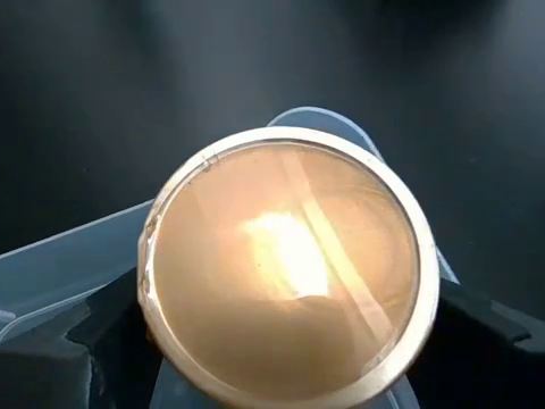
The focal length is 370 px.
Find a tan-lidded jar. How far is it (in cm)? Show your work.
Pixel: (287, 264)
Endpoints: (139, 267), (437, 267)
Size in pixels = 437 - 139 = 298 px
Real size ≈ 5.9 cm
Depth = focal length * real size / size in pixels = 370 * 5.9 / 298 = 7.3 cm
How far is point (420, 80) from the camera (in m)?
0.227
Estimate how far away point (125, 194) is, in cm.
20.9
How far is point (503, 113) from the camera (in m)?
0.211
